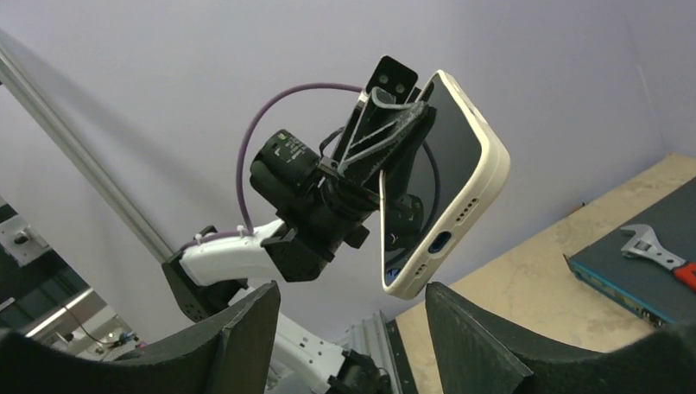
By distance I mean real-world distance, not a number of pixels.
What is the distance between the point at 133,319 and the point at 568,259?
1.082 meters

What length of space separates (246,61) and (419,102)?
1.909 ft

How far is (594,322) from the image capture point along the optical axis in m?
0.562

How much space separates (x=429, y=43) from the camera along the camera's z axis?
2.356ft

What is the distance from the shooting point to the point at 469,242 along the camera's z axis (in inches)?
33.14

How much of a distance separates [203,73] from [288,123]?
7.20 inches

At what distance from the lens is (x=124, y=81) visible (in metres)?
0.712

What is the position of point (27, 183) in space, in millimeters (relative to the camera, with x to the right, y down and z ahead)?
(-781, -33, 926)

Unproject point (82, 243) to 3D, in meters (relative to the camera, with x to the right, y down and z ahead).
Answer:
(-0.683, 0.119, 0.975)

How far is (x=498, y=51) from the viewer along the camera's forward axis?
0.727 m

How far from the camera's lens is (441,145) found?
0.575ft

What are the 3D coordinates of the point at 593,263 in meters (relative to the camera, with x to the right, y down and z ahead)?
(0.407, 0.109, 0.602)

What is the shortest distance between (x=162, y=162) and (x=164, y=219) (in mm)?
123

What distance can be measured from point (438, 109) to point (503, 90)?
63.0 cm

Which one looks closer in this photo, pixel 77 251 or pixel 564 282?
pixel 564 282

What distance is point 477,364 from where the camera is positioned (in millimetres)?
81

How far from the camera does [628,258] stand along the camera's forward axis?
0.569 metres

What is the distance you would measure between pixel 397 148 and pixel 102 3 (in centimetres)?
71.2

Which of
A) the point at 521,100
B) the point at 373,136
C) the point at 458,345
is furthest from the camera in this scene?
the point at 521,100

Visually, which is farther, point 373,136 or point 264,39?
point 264,39

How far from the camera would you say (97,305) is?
1123mm

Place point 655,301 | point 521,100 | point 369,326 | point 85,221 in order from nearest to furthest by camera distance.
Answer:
point 655,301, point 521,100, point 369,326, point 85,221

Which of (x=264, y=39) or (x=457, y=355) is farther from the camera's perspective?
(x=264, y=39)
